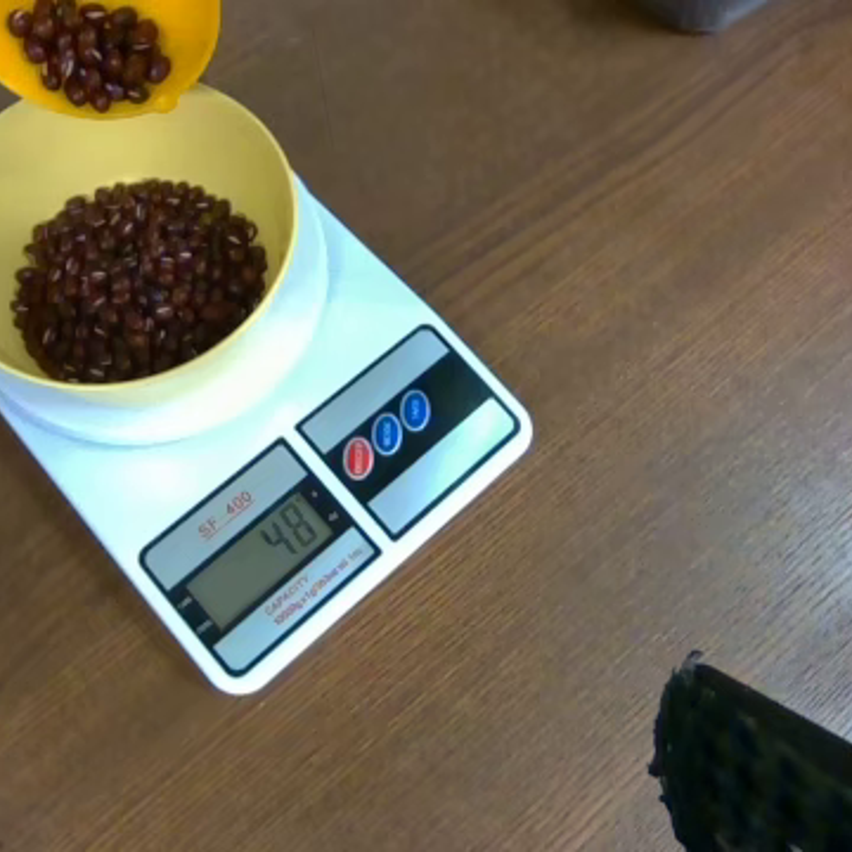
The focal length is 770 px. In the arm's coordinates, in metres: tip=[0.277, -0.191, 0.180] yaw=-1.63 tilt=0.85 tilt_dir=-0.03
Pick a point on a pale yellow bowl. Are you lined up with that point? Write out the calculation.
Pale yellow bowl: pixel (41, 157)
Where the gripper would land, going straight down: (329, 728)
Offset right in the image ≈ -0.103 m
Offset up in the image ≈ 0.191 m
Image right, in the arm's axes = (cos(yaw), sin(yaw)) = (cos(-1.63), sin(-1.63)) = (-0.059, -0.998)
Image up, in the arm's axes = (-sin(yaw), cos(yaw)) = (0.998, -0.059)
Move = offset right × image right + offset up × image up = -0.103 × (-0.059, -0.998) + 0.191 × (0.998, -0.059) = (0.197, 0.092) m
Goal = tip + move = (0.277, -0.191) + (0.197, 0.092) = (0.474, -0.099) m
Length of the move = √(0.197² + 0.092²) = 0.217 m
Lined up (within 0.02 m)? 0.217 ≥ 0.02, so no
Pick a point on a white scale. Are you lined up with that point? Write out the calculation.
White scale: pixel (268, 488)
Where the gripper would land, going straight down: (329, 728)
Offset right in the image ≈ -0.022 m
Offset up in the image ≈ 0.081 m
Image right, in the arm's axes = (cos(yaw), sin(yaw)) = (cos(-1.63), sin(-1.63)) = (-0.059, -0.998)
Image up, in the arm's axes = (-sin(yaw), cos(yaw)) = (0.998, -0.059)
Move = offset right × image right + offset up × image up = -0.022 × (-0.059, -0.998) + 0.081 × (0.998, -0.059) = (0.082, 0.017) m
Goal = tip + move = (0.277, -0.191) + (0.082, 0.017) = (0.359, -0.174) m
Length of the move = √(0.082² + 0.017²) = 0.084 m
Lined up (within 0.02 m)? 0.084 ≥ 0.02, so no
